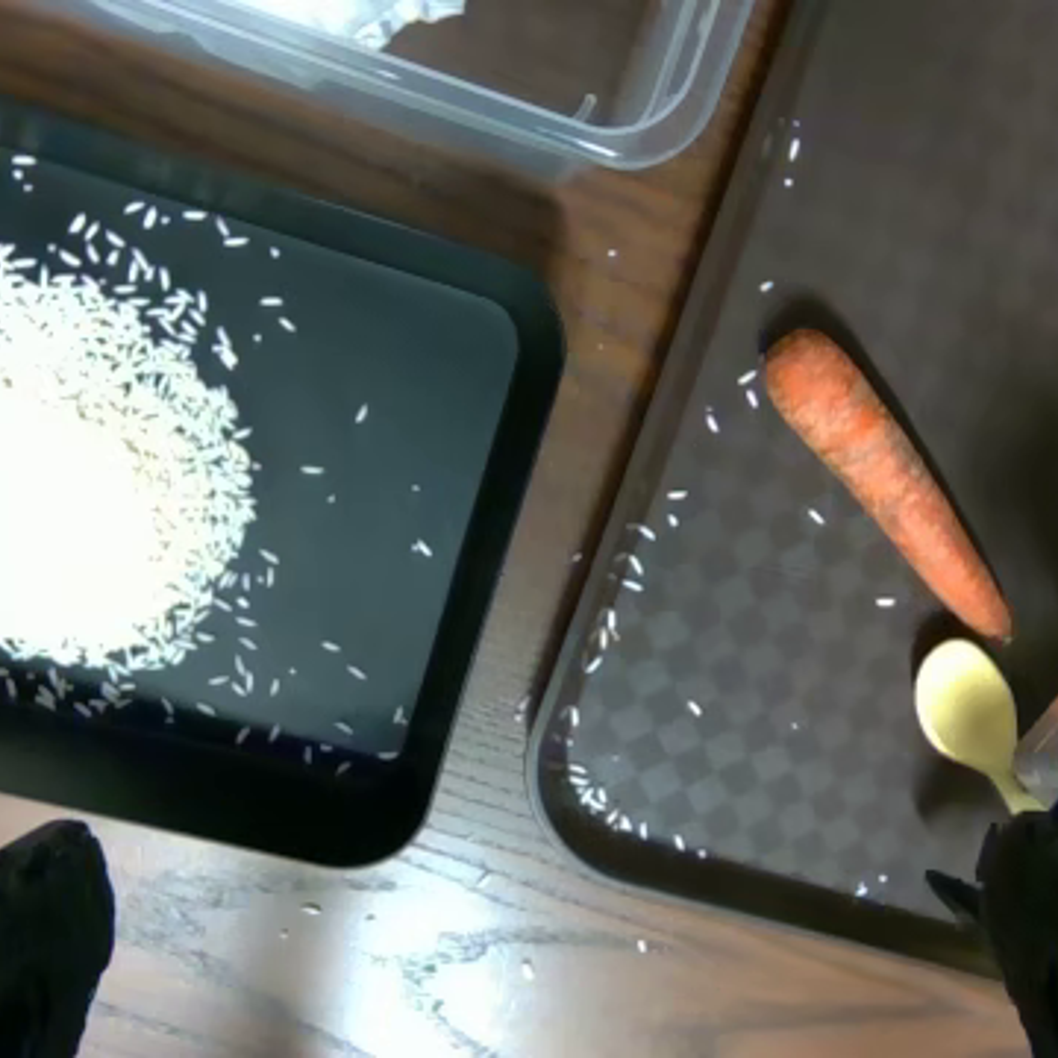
Give your best guess for how wide the carrot stick seen at x=836, y=412 is.
1: 1.9 in
2: 0.9 in
=> 2
Work out how far the black tray seen at x=424, y=339 is from the camera's viewpoint.
1: 22.8 in
2: 6.0 in
3: 11.7 in
=> 3
